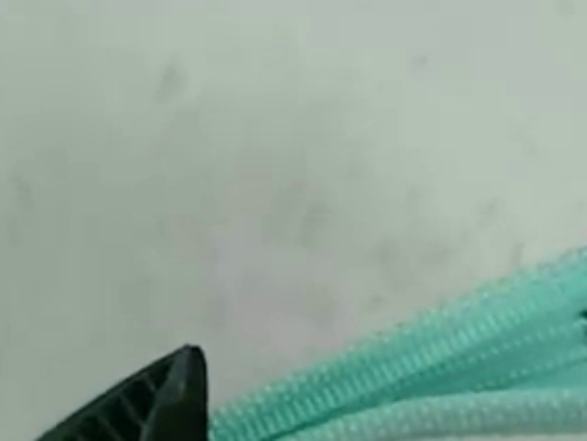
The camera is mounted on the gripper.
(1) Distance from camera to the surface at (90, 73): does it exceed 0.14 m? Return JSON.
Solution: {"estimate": true}
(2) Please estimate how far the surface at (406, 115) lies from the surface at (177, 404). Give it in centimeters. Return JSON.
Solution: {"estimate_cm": 23}
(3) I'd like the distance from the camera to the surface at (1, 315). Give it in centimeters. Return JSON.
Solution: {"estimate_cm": 33}
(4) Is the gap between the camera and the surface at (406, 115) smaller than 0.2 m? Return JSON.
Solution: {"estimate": false}
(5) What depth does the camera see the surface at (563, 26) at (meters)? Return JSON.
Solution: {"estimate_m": 0.34}
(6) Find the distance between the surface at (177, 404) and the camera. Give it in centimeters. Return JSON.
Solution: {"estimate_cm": 12}
